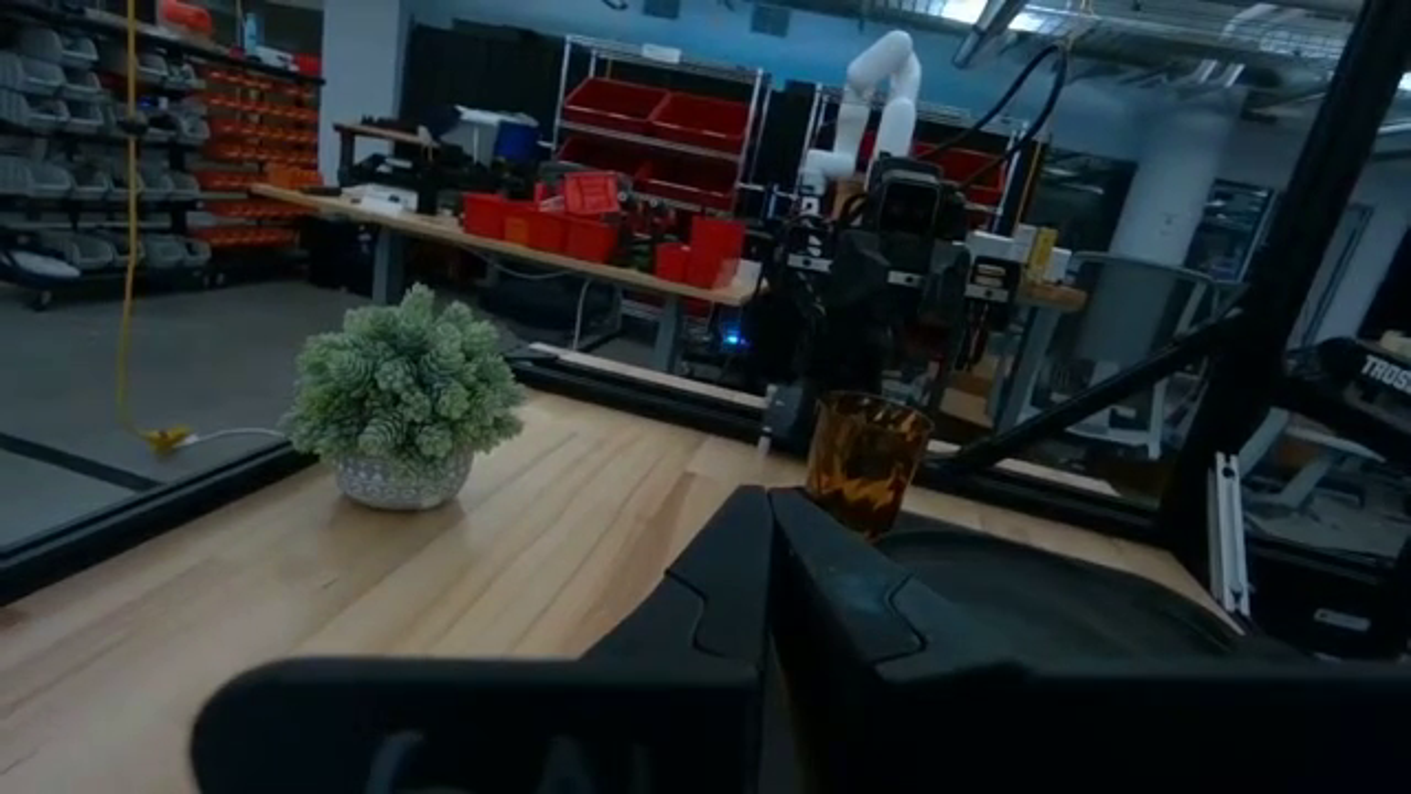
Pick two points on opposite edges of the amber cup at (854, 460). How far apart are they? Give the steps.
Real size ~ 7.8 cm
Endpoints: (811, 445), (909, 480)
Size in pixels = sqrt((909 - 811)**2 + (480 - 445)**2) = 104 px
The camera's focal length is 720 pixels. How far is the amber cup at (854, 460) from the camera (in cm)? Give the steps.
Distance = focal length * real size / size in pixels = 720 * 7.8 / 104 = 54.0 cm
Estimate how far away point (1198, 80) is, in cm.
429.9
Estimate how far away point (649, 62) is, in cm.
421.8
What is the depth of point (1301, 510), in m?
2.34
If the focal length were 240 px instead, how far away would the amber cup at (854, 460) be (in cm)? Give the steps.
Distance = focal length * real size / size in pixels = 240 * 7.8 / 104 = 18.0 cm
